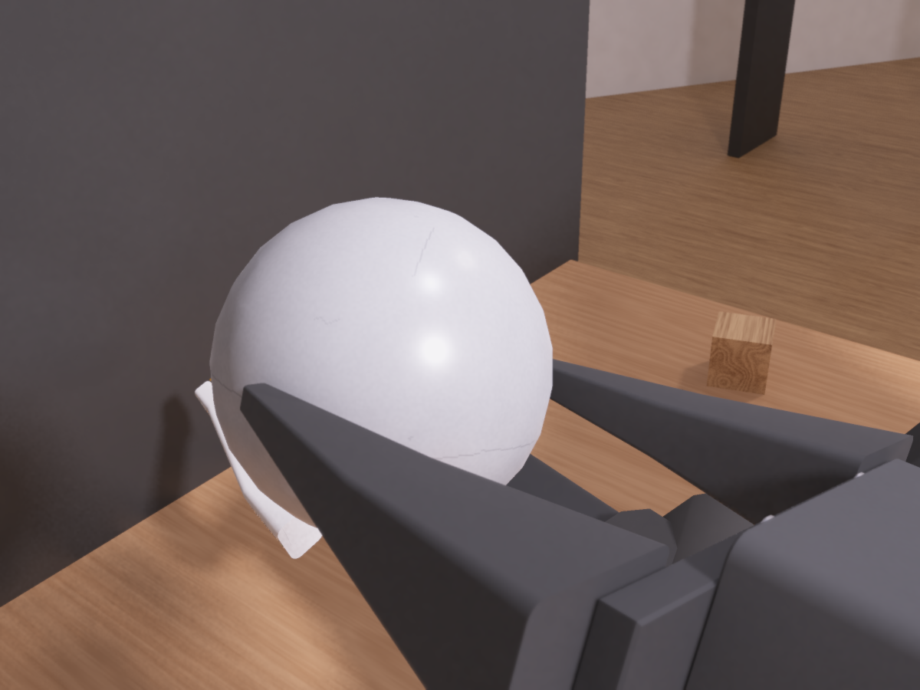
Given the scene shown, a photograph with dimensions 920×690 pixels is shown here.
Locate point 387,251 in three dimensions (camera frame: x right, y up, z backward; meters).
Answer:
(-0.013, 0.016, -0.178)

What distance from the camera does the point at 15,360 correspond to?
48.0cm

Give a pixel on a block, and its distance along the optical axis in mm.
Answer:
(740, 353), 668 mm

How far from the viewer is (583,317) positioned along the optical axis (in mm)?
776

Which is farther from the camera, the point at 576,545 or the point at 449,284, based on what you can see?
the point at 449,284

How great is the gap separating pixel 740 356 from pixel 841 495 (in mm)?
540

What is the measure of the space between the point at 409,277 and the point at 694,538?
0.21 m

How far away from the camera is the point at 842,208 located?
2819mm

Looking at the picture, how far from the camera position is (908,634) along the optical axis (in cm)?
11.2

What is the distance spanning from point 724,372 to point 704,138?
9.335ft

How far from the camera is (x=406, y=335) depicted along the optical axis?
0.17 m

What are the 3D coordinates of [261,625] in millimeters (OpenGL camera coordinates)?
(-96, -136, -500)

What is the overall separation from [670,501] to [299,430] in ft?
1.50

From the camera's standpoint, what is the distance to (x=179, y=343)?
0.56 m

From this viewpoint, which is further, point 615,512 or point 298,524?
point 298,524

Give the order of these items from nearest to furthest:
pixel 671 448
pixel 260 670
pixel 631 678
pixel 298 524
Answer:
pixel 631 678 < pixel 671 448 < pixel 298 524 < pixel 260 670

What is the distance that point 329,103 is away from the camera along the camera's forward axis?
591 mm

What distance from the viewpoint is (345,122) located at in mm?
606
